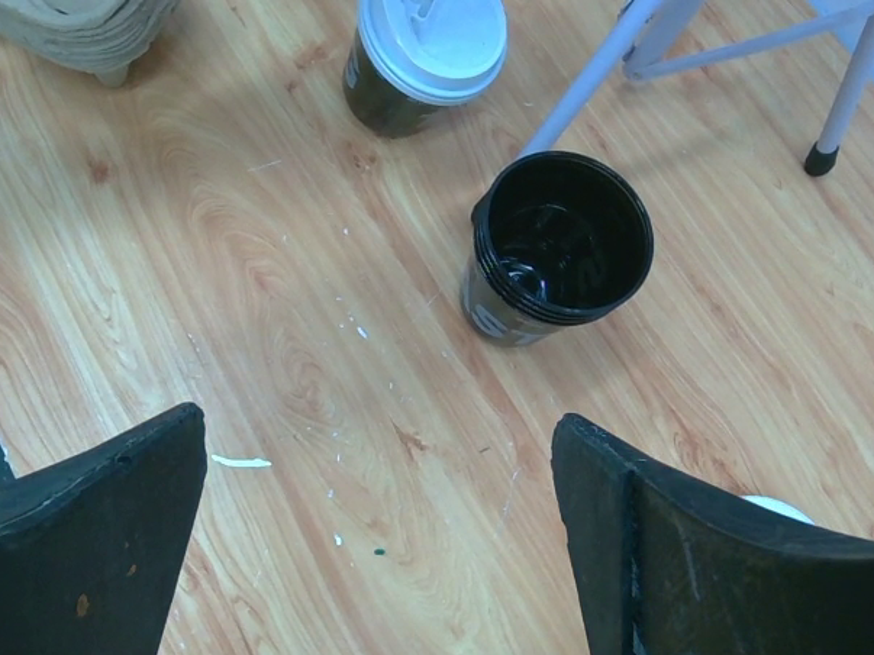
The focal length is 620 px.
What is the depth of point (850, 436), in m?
0.426
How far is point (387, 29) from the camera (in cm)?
32.9
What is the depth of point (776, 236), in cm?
46.3
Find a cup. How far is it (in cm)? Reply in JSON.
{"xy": [560, 264], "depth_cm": 37.3}
